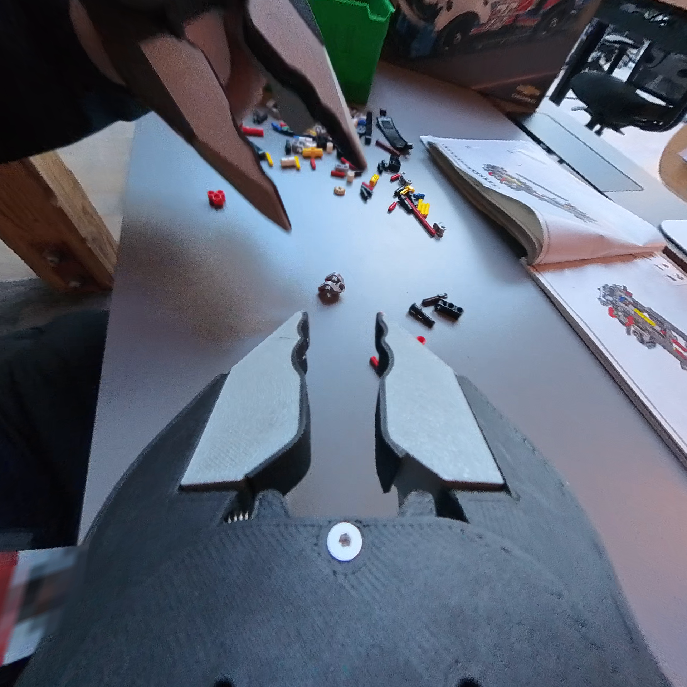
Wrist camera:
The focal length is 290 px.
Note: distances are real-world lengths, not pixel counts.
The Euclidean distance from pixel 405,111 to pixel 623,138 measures 311.2 centimeters.
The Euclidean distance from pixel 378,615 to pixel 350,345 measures 17.7 centimeters.
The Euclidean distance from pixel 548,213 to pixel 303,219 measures 24.7 centimeters.
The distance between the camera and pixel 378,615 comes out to 4.2 centimeters.
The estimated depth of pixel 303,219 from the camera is 28.4 centimeters.
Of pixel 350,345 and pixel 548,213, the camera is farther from pixel 548,213.
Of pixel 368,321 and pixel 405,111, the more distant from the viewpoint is pixel 405,111.
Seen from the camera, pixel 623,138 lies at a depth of 231.8 centimeters.
